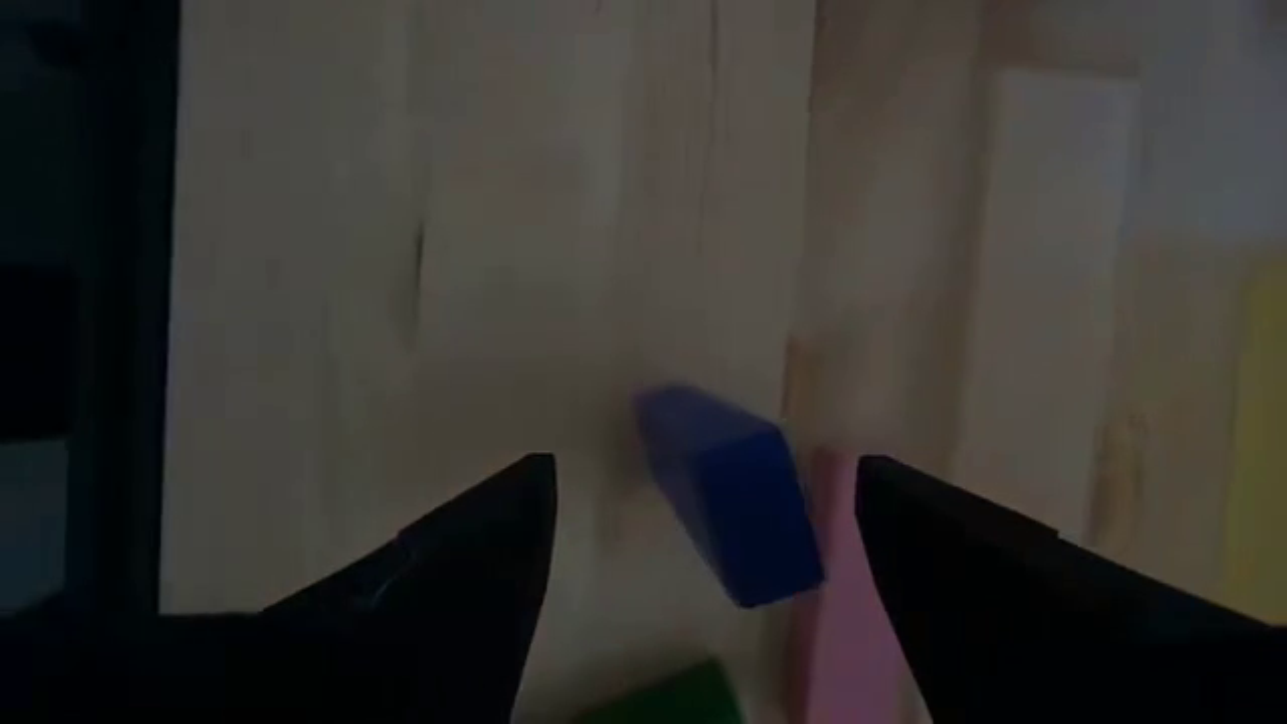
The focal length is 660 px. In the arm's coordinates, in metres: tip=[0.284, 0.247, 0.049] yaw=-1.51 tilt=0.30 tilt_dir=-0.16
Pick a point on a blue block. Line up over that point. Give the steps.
Blue block: pixel (720, 461)
Spot straight below the gripper: (712, 476)
Gap right in the picture ≈ 0.000 m
Gap up in the picture ≈ 0.004 m
Picture right, in the arm's axes = (cos(yaw), sin(yaw)) = (cos(-1.51), sin(-1.51)) = (0.061, -0.998)
Picture up, in the arm's axes = (-sin(yaw), cos(yaw)) = (0.998, 0.061)
Move = gap right × picture right + gap up × picture up = 0.000 × (0.061, -0.998) + 0.004 × (0.998, 0.061) = (0.004, 0.000) m
Goal = tip + move = (0.284, 0.247) + (0.004, 0.000) = (0.288, 0.247) m
Distance to move = √(0.004² + 0.000²) = 0.004 m
Lined up to begin with (within 0.02 m)? 0.004 < 0.02, so yes
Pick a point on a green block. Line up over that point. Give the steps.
Green block: pixel (690, 690)
Spot straight below the gripper: (712, 476)
Gap right in the picture ≈ 0.004 m
Gap up in the picture ≈ -0.069 m
Picture right, in the arm's axes = (cos(yaw), sin(yaw)) = (cos(-1.51), sin(-1.51)) = (0.061, -0.998)
Picture up, in the arm's axes = (-sin(yaw), cos(yaw)) = (0.998, 0.061)
Move = gap right × picture right + gap up × picture up = 0.004 × (0.061, -0.998) + (-0.069) × (0.998, 0.061) = (-0.069, -0.008) m
Goal = tip + move = (0.284, 0.247) + (-0.069, -0.008) = (0.215, 0.239) m
Distance to move = √((-0.069)² + (-0.008)²) = 0.069 m
Lined up to begin with (within 0.02 m)? 0.069 ≥ 0.02, so no
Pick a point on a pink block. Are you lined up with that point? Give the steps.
Pink block: pixel (847, 662)
Spot straight below the gripper: (712, 476)
Gap right in the picture ≈ 0.048 m
Gap up in the picture ≈ -0.067 m
Picture right, in the arm's axes = (cos(yaw), sin(yaw)) = (cos(-1.51), sin(-1.51)) = (0.061, -0.998)
Picture up, in the arm's axes = (-sin(yaw), cos(yaw)) = (0.998, 0.061)
Move = gap right × picture right + gap up × picture up = 0.048 × (0.061, -0.998) + (-0.067) × (0.998, 0.061) = (-0.064, -0.052) m
Goal = tip + move = (0.284, 0.247) + (-0.064, -0.052) = (0.220, 0.195) m
Distance to move = √((-0.064)² + (-0.052)²) = 0.082 m
Lined up (within 0.02 m)? 0.082 ≥ 0.02, so no
